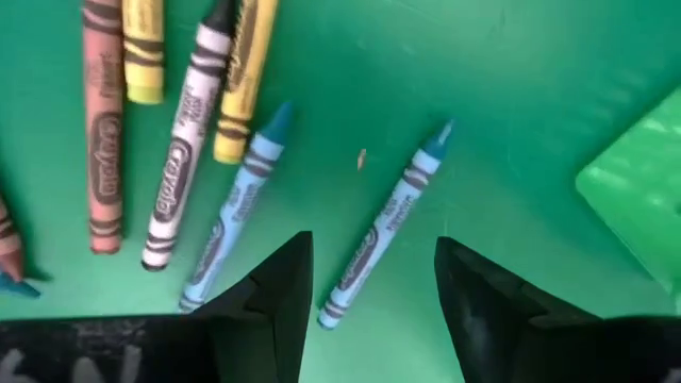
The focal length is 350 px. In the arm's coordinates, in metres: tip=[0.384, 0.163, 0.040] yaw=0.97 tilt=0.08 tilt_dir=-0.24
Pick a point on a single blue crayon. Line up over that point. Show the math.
Single blue crayon: pixel (385, 236)
Going straight down, the gripper lands at: (372, 238)
Error right in the picture ≈ 0.004 m
Error up in the picture ≈ 0.001 m
Picture right, in the arm's axes = (cos(yaw), sin(yaw)) = (cos(0.97), sin(0.97)) = (0.565, 0.825)
Picture up, in the arm's axes = (-sin(yaw), cos(yaw)) = (-0.825, 0.565)
Move = error right × picture right + error up × picture up = 0.004 × (0.565, 0.825) + 0.001 × (-0.825, 0.565) = (0.001, 0.004) m
Goal = tip + move = (0.384, 0.163) + (0.001, 0.004) = (0.385, 0.167) m
Distance to move = √(0.001² + 0.004²) = 0.004 m
Lined up already (within 0.02 m)? 0.004 < 0.02, so yes
